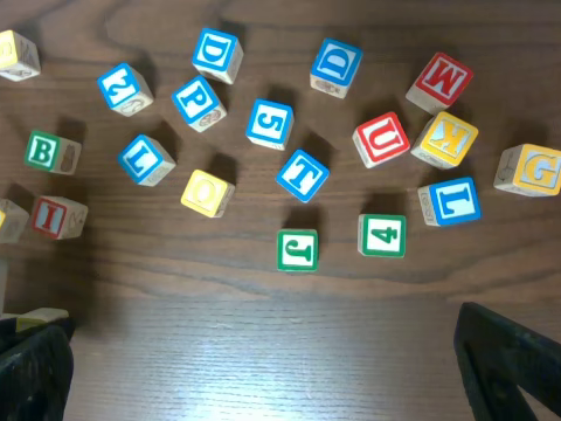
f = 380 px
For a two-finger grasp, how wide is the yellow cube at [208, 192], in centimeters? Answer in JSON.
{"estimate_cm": 3.4}

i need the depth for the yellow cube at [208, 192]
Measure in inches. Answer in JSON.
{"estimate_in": 11.7}

